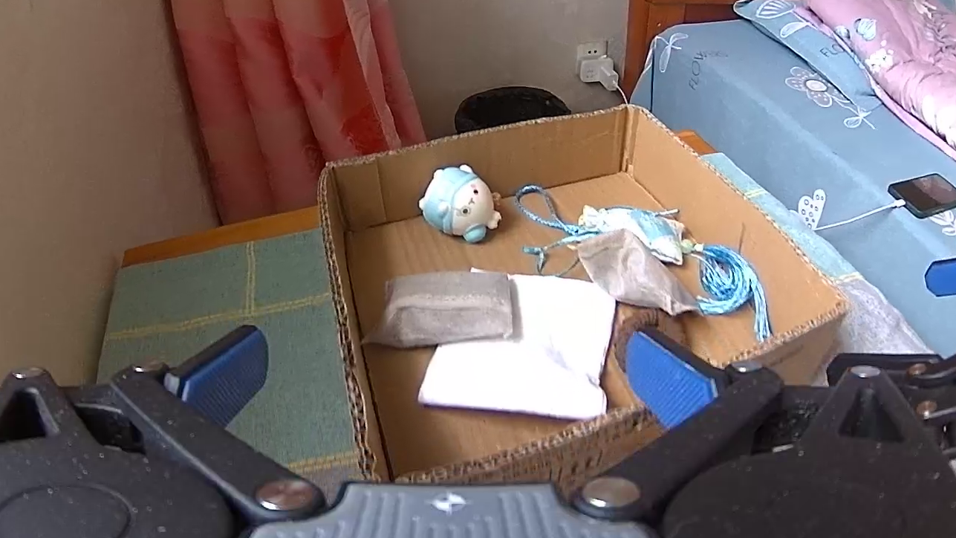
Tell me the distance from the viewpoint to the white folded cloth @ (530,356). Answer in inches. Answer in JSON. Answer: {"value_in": 11.2}
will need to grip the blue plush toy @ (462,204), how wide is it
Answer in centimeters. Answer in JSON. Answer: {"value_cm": 5.6}
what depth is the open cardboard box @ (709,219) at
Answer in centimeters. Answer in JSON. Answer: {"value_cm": 34.8}
